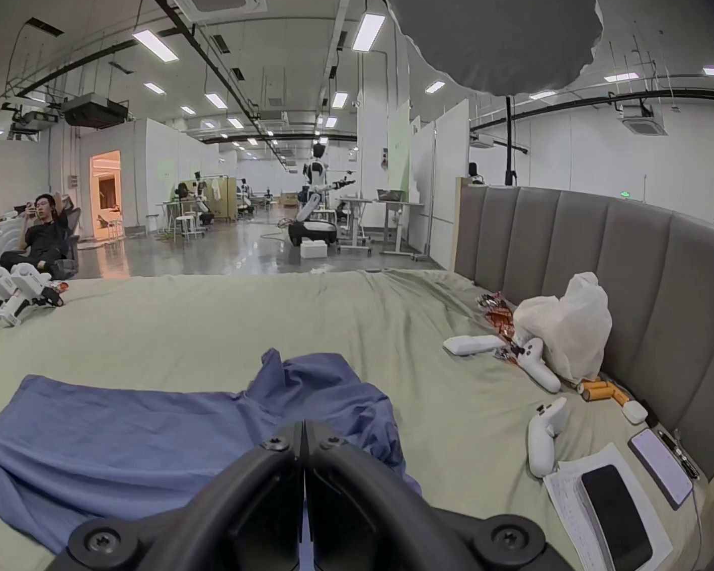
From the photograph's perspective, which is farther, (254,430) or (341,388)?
(341,388)

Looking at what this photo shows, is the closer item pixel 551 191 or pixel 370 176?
pixel 551 191

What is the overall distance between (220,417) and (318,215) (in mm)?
4448

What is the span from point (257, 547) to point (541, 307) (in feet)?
2.015

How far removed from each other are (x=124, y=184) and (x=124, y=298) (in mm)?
6723

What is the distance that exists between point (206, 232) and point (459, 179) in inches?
215.44

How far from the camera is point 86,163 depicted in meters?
4.364

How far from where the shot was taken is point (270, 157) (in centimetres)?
649.0

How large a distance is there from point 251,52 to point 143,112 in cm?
311.9

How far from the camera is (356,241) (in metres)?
3.928

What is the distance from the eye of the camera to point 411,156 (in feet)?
12.547

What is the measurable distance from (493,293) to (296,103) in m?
7.741

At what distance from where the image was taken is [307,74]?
587.5 cm

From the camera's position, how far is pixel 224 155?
6.142m

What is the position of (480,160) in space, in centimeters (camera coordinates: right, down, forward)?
(378.0, -368.3, 763.6)

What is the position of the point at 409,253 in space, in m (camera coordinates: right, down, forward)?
(0.723, -0.430, 3.859)

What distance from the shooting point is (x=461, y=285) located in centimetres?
92.5

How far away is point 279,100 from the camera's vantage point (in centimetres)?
646.6

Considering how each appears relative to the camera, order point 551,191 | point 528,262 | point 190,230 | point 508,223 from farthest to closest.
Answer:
point 190,230 > point 508,223 > point 528,262 > point 551,191

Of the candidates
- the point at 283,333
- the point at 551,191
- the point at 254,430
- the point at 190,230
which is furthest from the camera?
the point at 190,230

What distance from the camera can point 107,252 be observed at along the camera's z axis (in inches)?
149.94

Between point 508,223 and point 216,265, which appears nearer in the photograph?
point 508,223

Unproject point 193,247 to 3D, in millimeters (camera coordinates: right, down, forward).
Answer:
(-2605, -640, 4064)
